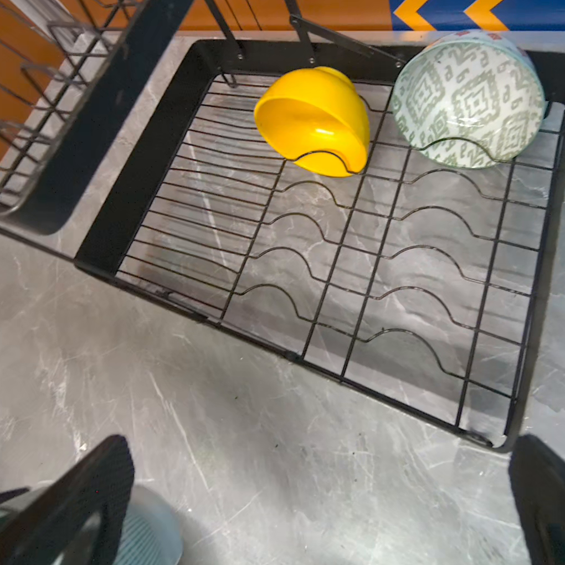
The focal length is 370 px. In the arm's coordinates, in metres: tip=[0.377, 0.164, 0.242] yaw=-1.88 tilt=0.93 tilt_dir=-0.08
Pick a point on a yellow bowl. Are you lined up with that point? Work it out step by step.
Yellow bowl: at (292, 128)
Going straight down, the gripper lands at: (407, 431)
Offset right in the picture: about -0.087 m
Offset up in the picture: about 0.265 m
Picture right, in the arm's axes = (cos(yaw), sin(yaw)) = (cos(-1.88), sin(-1.88)) = (-0.304, -0.953)
Picture up, in the arm's axes = (-sin(yaw), cos(yaw)) = (0.953, -0.304)
Move = offset right * picture right + offset up * picture up = -0.087 * (-0.304, -0.953) + 0.265 * (0.953, -0.304) = (0.279, 0.002) m
New position = tip + move = (0.377, 0.164) + (0.279, 0.002) = (0.656, 0.166) m
Distance to move = sqrt(0.279^2 + 0.002^2) = 0.279 m
Lined up (within 0.02 m)? 0.279 >= 0.02, so no
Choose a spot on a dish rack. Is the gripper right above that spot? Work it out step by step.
Dish rack: at (381, 273)
Going straight down, the gripper lands at: (407, 431)
Offset right in the picture: about -0.012 m
Offset up in the picture: about 0.124 m
Picture right, in the arm's axes = (cos(yaw), sin(yaw)) = (cos(-1.88), sin(-1.88)) = (-0.304, -0.953)
Picture up, in the arm's axes = (-sin(yaw), cos(yaw)) = (0.953, -0.304)
Move = offset right * picture right + offset up * picture up = -0.012 * (-0.304, -0.953) + 0.124 * (0.953, -0.304) = (0.122, -0.026) m
New position = tip + move = (0.377, 0.164) + (0.122, -0.026) = (0.499, 0.138) m
Distance to move = sqrt(0.122^2 + (-0.026)^2) = 0.125 m
Lined up (within 0.02 m)? 0.125 >= 0.02, so no
